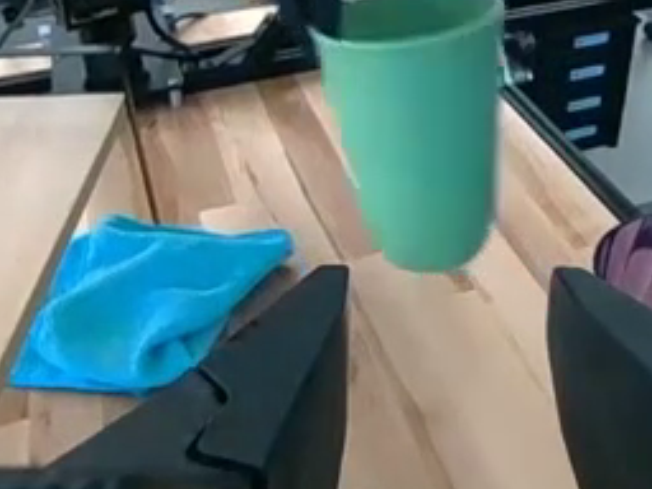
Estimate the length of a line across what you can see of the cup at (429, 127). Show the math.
Physical size: about 7.7 cm
Endpoints: (336, 124), (494, 130)
Size in the image = sqrt((494 - 336)^2 + (130 - 124)^2) = 158 px
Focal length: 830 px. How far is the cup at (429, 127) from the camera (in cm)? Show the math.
Depth = focal length * physical size / size in the image = 830 * 7.7 / 158 = 40.4 cm
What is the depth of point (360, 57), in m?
0.373
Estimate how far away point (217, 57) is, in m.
0.871
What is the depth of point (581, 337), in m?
0.092
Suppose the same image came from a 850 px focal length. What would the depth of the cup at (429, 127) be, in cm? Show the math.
Depth = focal length * physical size / size in the image = 850 * 7.7 / 158 = 41.4 cm
